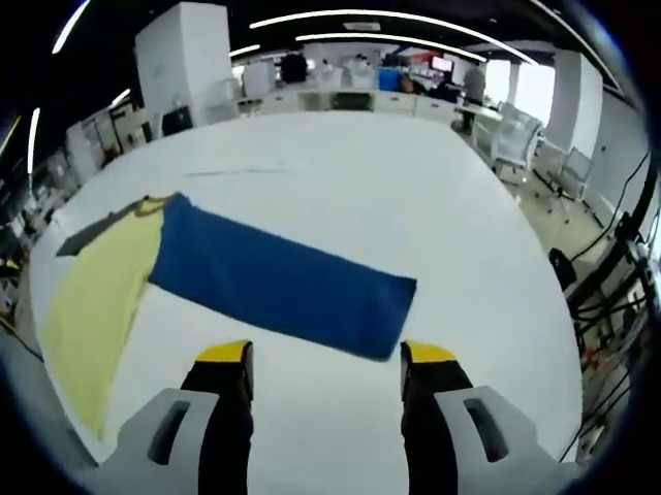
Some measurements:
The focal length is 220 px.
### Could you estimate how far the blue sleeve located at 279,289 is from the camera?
0.210m

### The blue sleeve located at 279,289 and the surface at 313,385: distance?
0.099m

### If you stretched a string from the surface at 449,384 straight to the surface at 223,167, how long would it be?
0.538m

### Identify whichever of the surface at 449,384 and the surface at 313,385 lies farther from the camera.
the surface at 313,385

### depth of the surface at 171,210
0.331m

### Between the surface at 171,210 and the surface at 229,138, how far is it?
0.439m

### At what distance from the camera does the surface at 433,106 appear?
1.618m

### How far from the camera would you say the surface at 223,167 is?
0.448m

